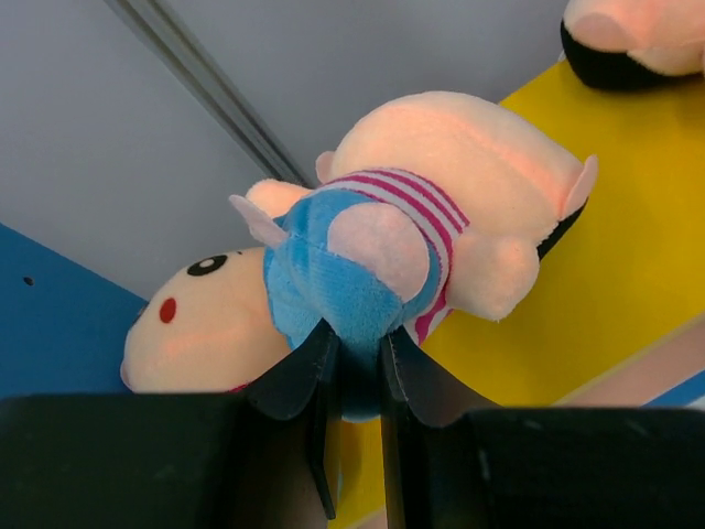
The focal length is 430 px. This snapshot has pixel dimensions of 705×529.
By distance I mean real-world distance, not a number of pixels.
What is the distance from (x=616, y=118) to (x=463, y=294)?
203 millimetres

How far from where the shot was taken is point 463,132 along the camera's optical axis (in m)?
0.163

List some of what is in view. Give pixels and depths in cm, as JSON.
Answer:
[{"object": "yellow board", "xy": [573, 287], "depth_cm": 22.9}]

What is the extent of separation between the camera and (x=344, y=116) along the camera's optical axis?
488 millimetres

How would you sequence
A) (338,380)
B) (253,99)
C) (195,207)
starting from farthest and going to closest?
(253,99) > (195,207) > (338,380)

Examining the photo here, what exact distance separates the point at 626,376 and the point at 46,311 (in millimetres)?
385

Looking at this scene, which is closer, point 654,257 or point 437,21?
point 654,257

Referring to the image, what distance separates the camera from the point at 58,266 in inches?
10.62

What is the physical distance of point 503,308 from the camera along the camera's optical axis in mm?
145

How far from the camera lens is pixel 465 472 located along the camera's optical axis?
0.118ft

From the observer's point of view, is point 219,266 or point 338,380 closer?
point 338,380

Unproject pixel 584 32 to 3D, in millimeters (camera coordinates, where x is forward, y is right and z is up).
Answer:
(235, 125, 129)

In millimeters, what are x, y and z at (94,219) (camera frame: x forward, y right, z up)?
(345, -214, 37)

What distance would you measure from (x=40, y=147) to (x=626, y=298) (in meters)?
0.398

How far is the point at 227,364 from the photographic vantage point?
20.9cm

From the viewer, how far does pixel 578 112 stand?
0.282 meters

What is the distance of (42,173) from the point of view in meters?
0.314

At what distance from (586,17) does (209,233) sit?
0.375 meters
